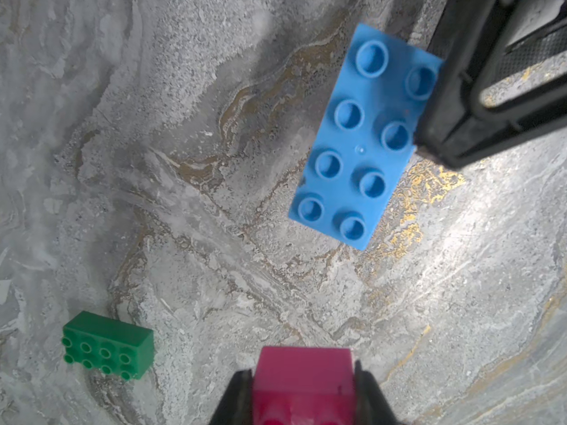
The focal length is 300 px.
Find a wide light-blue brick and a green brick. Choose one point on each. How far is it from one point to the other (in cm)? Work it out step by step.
Wide light-blue brick: at (362, 150), depth ≈ 10.8 cm
Green brick: at (111, 345), depth ≈ 23.1 cm
Difference in the image plane ≈ 20.5 cm
Depth difference = 23.1 − 10.8 = 12.3 cm
Straight-line distance = √(difference in the image plane² + depth difference²) = √(20.5² + 12.3²) = 23.9 cm
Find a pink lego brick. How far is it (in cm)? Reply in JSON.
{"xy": [302, 379], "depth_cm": 9.1}
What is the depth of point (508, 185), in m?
0.169
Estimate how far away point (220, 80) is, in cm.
17.3
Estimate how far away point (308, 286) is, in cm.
20.9
